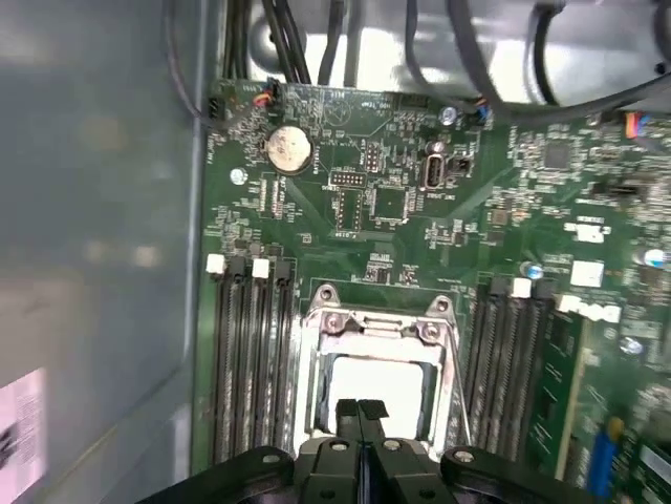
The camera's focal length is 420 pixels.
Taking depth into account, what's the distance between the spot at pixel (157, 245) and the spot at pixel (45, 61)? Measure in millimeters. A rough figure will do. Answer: 80 mm
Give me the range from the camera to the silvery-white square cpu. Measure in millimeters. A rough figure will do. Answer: 200 mm
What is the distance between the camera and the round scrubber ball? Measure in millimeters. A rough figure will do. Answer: Round scrubber ball not visible
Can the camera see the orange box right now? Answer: No
